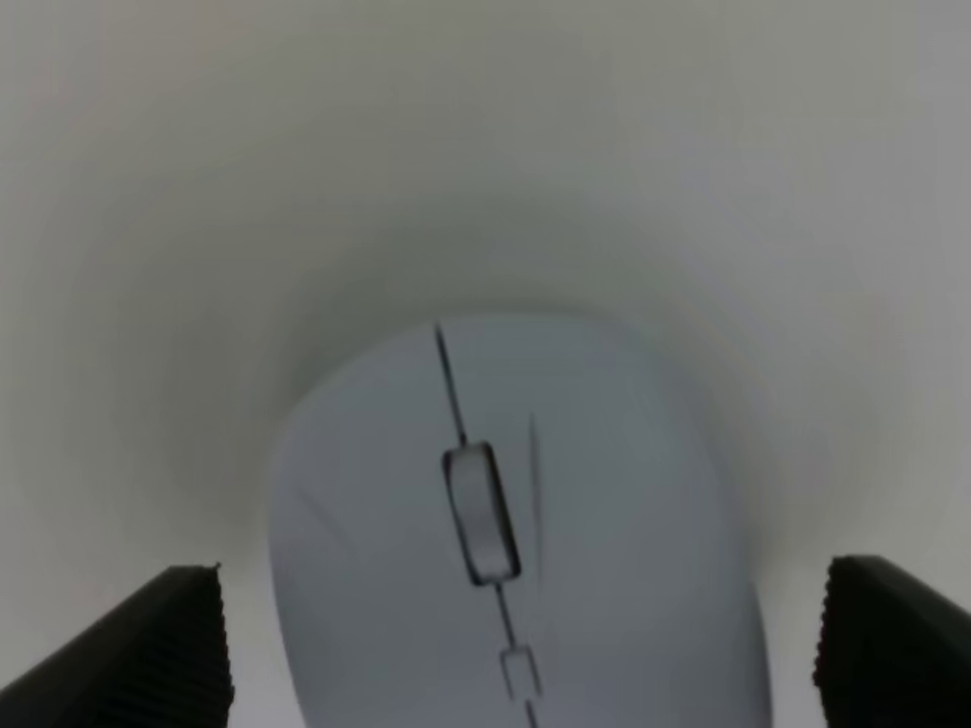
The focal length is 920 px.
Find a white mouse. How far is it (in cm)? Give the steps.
Location: (507, 537)
Edge pixels: (270, 521), (735, 521)
Apparent size = 735 - 270 = 465 px
True size: about 5.8 cm
Distance = focal length * true size / apparent size = 920 * 5.8 / 465 = 11.5 cm
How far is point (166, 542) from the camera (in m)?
0.13
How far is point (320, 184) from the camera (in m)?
0.11
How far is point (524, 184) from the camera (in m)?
0.11
